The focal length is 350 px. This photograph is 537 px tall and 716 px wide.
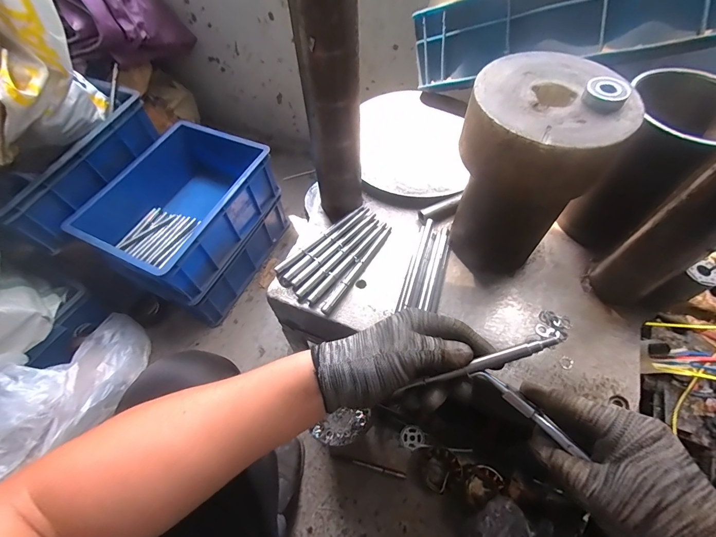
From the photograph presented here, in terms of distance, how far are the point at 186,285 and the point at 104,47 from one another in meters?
0.629

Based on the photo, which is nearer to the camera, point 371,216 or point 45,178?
point 371,216

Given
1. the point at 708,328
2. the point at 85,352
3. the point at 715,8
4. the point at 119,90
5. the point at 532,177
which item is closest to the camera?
the point at 532,177

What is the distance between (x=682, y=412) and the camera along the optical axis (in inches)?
17.92

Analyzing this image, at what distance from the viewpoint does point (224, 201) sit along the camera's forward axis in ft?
2.493

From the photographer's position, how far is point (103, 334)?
0.741m

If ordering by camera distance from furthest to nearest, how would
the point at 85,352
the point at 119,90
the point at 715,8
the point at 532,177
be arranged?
the point at 119,90
the point at 85,352
the point at 715,8
the point at 532,177

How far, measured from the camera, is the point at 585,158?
0.294 metres

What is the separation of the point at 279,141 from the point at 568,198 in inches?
46.84

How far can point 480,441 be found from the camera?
0.743 meters

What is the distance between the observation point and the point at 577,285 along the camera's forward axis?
46.1 centimetres

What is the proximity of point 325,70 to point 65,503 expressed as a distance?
42.0cm

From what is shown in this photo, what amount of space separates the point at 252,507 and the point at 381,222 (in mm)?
394

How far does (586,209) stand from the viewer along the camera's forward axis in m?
0.476

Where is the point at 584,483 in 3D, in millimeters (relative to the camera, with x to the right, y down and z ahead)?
(161, 154, 248)

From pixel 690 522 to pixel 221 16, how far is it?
4.274 feet

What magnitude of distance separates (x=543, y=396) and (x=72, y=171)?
0.934 metres

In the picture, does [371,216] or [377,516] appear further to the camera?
[377,516]

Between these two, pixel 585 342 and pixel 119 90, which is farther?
pixel 119 90

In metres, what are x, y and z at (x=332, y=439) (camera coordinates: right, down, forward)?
(-0.048, 0.316, 0.643)

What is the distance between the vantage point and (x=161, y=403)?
30.5cm

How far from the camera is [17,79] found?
0.583 meters

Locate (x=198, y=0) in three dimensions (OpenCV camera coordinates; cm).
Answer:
(-44.1, -74.0, 95.8)
